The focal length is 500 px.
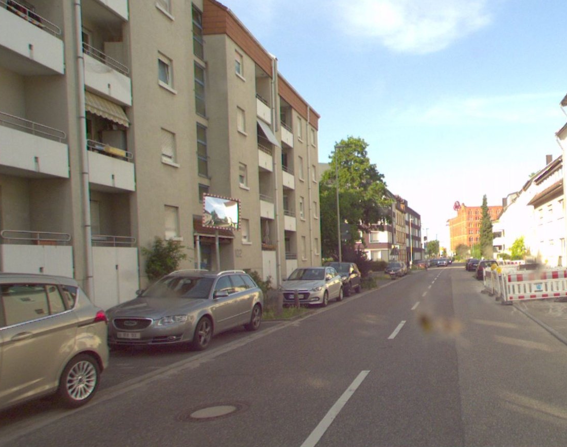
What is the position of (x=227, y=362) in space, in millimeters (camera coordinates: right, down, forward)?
(-822, 2289, 8842)

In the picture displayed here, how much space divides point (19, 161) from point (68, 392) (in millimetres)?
9347

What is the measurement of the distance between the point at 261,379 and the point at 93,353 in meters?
2.02

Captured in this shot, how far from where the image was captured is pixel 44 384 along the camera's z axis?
6.22 meters

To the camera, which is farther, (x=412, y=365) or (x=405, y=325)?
(x=405, y=325)

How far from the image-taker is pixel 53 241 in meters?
15.4

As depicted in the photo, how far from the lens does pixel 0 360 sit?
228 inches

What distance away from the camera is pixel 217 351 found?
10070 millimetres

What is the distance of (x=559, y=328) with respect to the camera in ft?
30.6

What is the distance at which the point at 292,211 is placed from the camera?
34940 mm

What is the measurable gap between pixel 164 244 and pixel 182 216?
5.66 feet

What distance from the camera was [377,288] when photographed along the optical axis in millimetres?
29578

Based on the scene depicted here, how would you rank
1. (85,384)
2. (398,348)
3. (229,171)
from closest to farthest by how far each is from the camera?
(85,384) < (398,348) < (229,171)

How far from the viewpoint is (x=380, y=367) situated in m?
7.08

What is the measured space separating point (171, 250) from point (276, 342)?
928 centimetres

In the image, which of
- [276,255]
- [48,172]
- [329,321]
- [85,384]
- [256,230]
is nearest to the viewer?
[85,384]

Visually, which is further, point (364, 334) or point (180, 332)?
point (364, 334)

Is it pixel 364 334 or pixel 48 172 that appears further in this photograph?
pixel 48 172

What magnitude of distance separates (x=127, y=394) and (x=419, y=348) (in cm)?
437

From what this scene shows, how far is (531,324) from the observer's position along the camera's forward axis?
10.3 m

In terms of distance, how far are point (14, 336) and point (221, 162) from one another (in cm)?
2026

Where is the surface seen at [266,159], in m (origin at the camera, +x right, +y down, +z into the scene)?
(-0.60, -3.54, 30.15)

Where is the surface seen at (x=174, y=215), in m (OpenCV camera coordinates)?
(-3.73, -0.23, 21.01)
